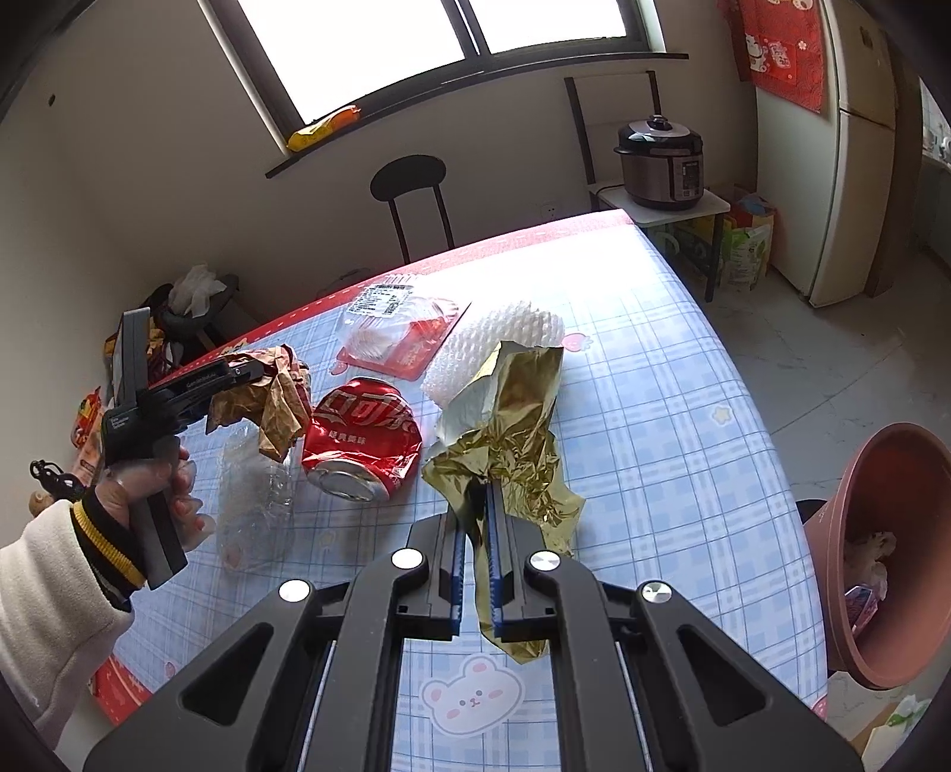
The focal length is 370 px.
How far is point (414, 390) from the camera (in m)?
0.354
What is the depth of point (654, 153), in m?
0.768
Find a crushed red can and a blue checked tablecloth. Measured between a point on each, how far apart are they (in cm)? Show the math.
Crushed red can: at (362, 439), depth ~ 29.0 cm
Blue checked tablecloth: at (654, 380), depth ~ 27.3 cm
Gap across the image ~ 24.3 cm
Depth gap = 29.0 - 27.3 = 1.7 cm
Straight-line distance = sqrt(gap across the image**2 + depth gap**2) = sqrt(24.3**2 + 1.7**2) = 24.4 cm
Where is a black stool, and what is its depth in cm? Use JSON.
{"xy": [408, 177], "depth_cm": 92.0}
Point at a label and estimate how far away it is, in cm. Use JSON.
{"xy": [380, 300], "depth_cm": 38.8}
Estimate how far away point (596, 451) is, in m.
0.256
